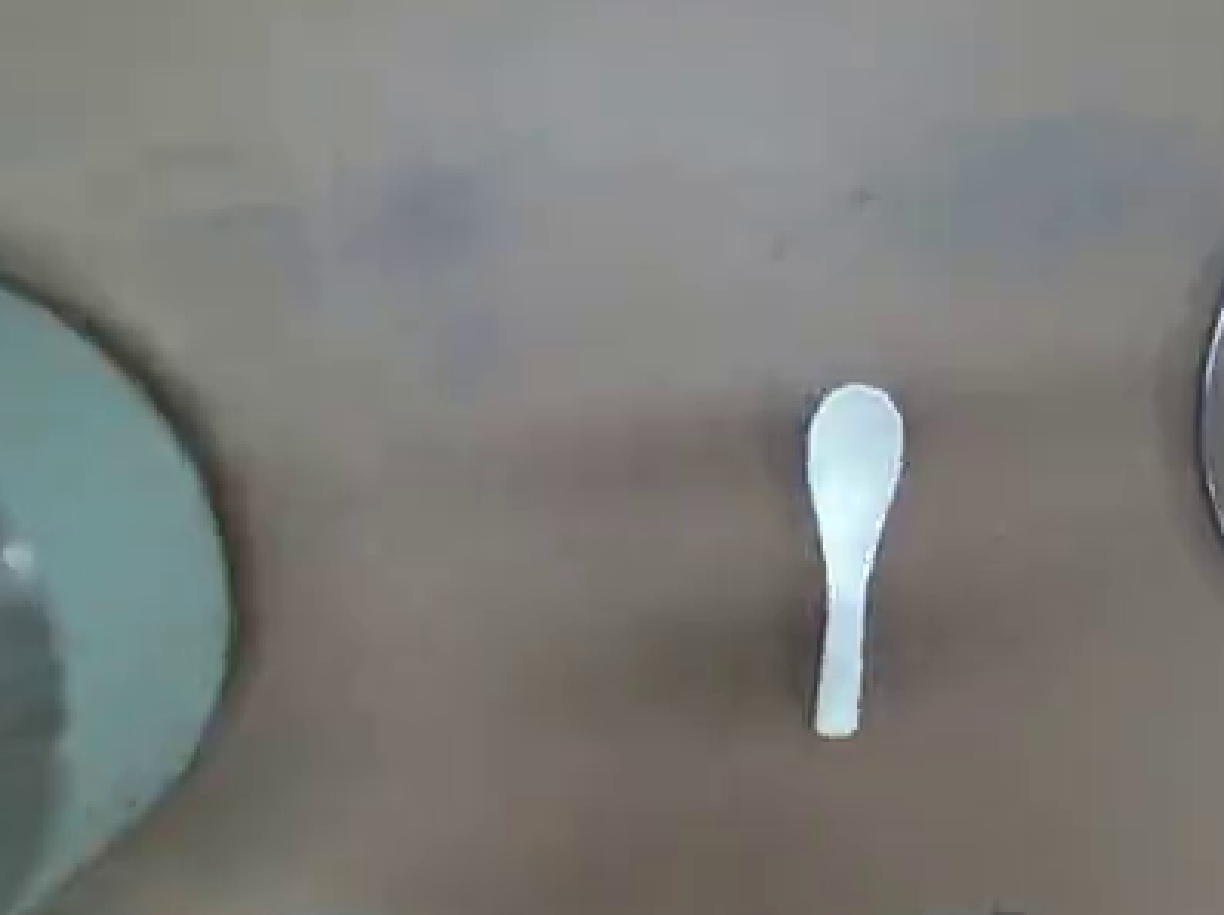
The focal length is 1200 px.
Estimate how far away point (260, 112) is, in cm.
42.8
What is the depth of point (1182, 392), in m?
0.454
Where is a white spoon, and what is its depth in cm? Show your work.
Location: (855, 460)
Edges: (854, 386), (854, 734)
Span in the image = 734 - 386 = 348 px
True span ≈ 14.0 cm
Distance from the camera = focal length * true span / span in the image = 1200 * 14.0 / 348 = 48.3 cm
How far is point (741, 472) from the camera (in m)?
0.461
